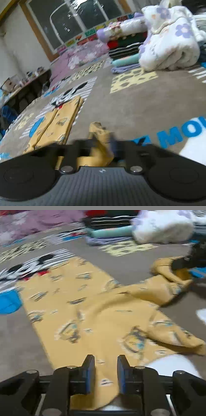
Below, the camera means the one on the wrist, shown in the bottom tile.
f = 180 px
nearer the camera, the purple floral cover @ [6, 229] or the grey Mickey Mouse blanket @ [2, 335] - the grey Mickey Mouse blanket
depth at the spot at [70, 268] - 0.384 meters
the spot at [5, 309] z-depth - 0.295 meters
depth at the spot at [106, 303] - 0.237 meters
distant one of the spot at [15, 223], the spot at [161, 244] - the spot at [15, 223]
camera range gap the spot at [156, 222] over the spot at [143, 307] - 0.253 meters
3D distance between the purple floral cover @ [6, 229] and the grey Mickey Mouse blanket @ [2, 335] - 1.318 meters
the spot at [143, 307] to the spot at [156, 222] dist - 0.378 meters
